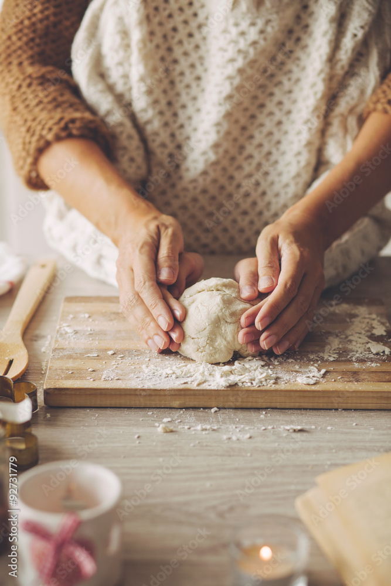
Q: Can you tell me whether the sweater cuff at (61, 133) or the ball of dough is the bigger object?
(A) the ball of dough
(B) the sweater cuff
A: (B)
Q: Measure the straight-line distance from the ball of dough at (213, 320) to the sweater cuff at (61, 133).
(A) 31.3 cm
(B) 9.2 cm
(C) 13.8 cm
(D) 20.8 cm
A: (A)
